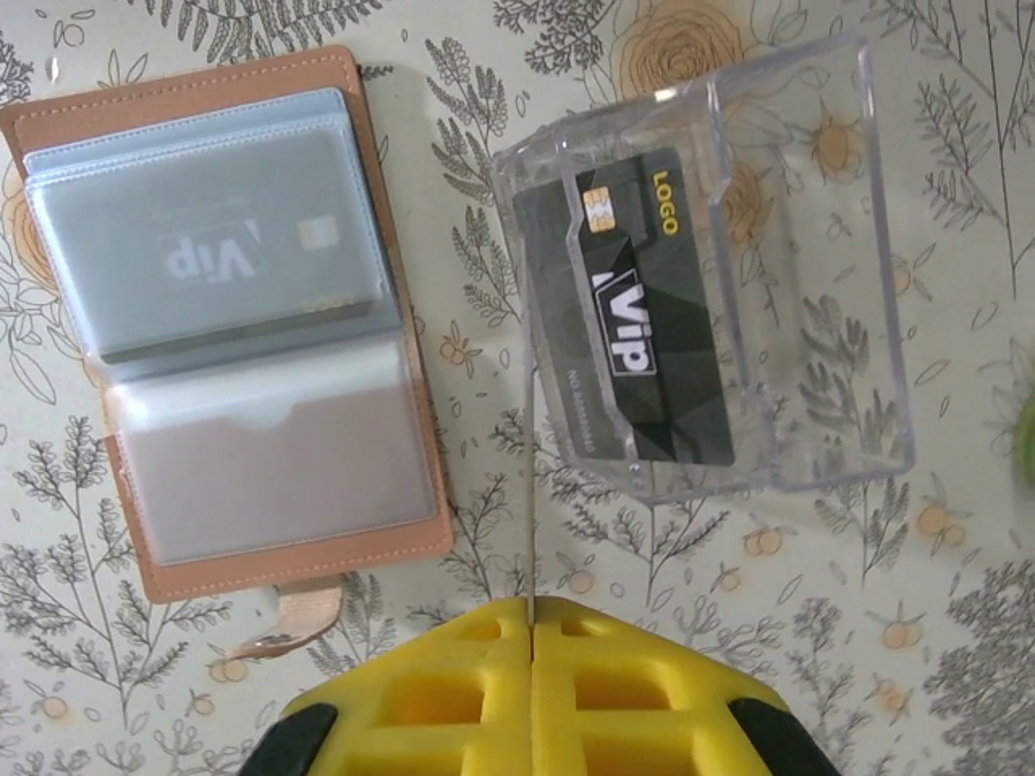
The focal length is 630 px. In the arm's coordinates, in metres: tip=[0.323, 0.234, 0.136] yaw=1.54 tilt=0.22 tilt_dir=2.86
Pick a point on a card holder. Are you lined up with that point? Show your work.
Card holder: at (275, 453)
Spot straight below the gripper: (503, 413)
Error right in the picture ≈ -0.073 m
Error up in the picture ≈ -0.008 m
Picture right, in the arm's axes = (cos(yaw), sin(yaw)) = (cos(1.54), sin(1.54)) = (0.031, 1.000)
Picture up, in the arm's axes = (-sin(yaw), cos(yaw)) = (-1.000, 0.031)
Move = error right * picture right + error up * picture up = -0.073 * (0.031, 1.000) + (-0.008) * (-1.000, 0.031) = (0.006, -0.073) m
Goal = tip + move = (0.323, 0.234) + (0.006, -0.073) = (0.329, 0.161) m
Length of the move = sqrt(0.006^2 + (-0.073)^2) = 0.073 m
Lined up (within 0.02 m)? 0.073 >= 0.02, so no
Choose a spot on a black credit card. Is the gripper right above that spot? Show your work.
Black credit card: at (644, 278)
Spot straight below the gripper: (503, 413)
Error right in the picture ≈ 0.038 m
Error up in the picture ≈ 0.046 m
Picture right, in the arm's axes = (cos(yaw), sin(yaw)) = (cos(1.54), sin(1.54)) = (0.031, 1.000)
Picture up, in the arm's axes = (-sin(yaw), cos(yaw)) = (-1.000, 0.031)
Move = error right * picture right + error up * picture up = 0.038 * (0.031, 1.000) + 0.046 * (-1.000, 0.031) = (-0.045, 0.039) m
Goal = tip + move = (0.323, 0.234) + (-0.045, 0.039) = (0.278, 0.273) m
Length of the move = sqrt((-0.045)^2 + 0.039^2) = 0.060 m
Lined up (within 0.02 m)? 0.060 >= 0.02, so no
